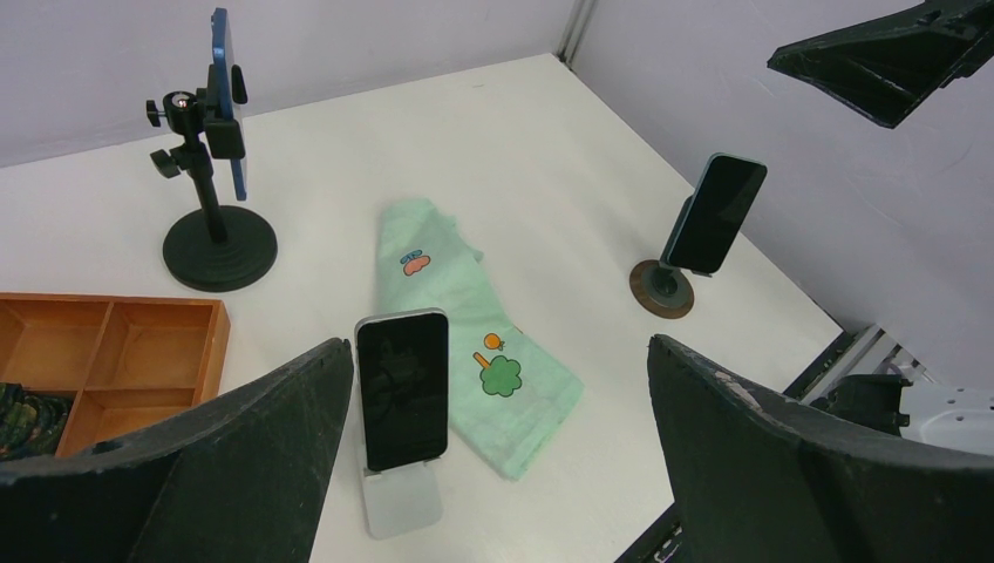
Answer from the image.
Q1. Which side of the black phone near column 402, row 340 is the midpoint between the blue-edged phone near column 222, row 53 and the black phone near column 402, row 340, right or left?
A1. Left.

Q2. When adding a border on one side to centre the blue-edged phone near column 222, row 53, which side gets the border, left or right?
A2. Left.

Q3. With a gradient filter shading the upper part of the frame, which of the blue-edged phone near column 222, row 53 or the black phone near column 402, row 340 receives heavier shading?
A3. The blue-edged phone.

